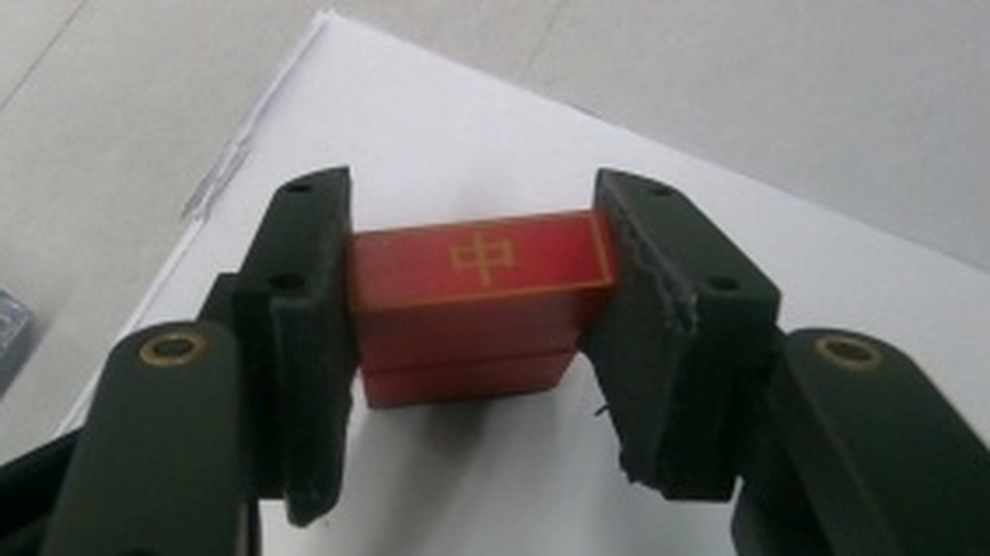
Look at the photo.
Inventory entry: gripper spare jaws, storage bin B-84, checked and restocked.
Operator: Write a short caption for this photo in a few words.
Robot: Gripper holding a small red box
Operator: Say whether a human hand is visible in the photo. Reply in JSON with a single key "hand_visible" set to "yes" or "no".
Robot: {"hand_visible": "no"}
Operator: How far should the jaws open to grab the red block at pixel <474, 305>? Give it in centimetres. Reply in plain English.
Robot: The real-world width of the red block at pixel <474, 305> is close to 3.3 centimeters.
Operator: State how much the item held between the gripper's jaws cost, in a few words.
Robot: Can't tell from the photo.
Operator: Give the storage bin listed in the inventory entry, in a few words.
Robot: Bin B-84
